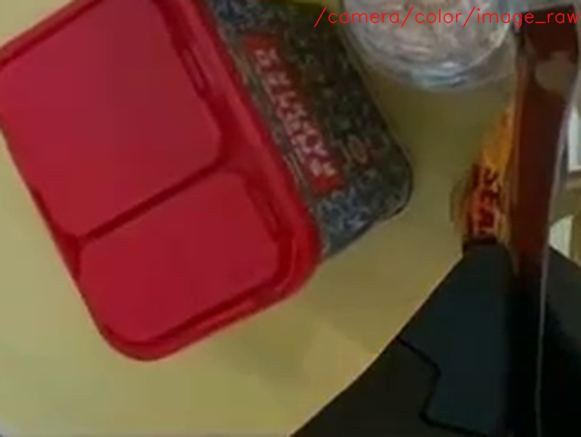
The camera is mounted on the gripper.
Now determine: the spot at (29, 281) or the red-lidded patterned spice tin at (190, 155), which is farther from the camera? Probably the spot at (29, 281).
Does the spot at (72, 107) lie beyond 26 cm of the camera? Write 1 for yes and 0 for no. 0
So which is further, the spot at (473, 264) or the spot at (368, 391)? The spot at (473, 264) sits farther back.
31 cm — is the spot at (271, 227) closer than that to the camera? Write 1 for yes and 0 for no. 1
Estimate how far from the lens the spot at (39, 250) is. The camera is 26.4 cm from the spot at (39, 250).
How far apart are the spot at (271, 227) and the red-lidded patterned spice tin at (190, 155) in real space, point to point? Roughly 1.9 cm in a straight line.
